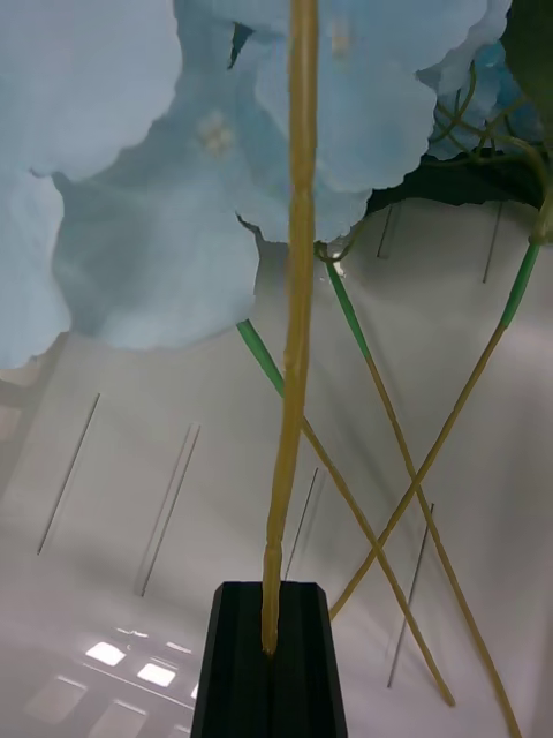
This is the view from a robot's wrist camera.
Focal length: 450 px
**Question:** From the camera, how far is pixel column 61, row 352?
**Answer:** Approx. 21.7 centimeters.

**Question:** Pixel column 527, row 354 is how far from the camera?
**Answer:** Approx. 20.6 centimeters.

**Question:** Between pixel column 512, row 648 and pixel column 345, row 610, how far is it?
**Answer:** Approx. 6.8 centimeters.

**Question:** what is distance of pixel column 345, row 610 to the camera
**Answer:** Approx. 18.7 centimeters.

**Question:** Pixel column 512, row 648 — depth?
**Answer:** Approx. 18.1 centimeters.

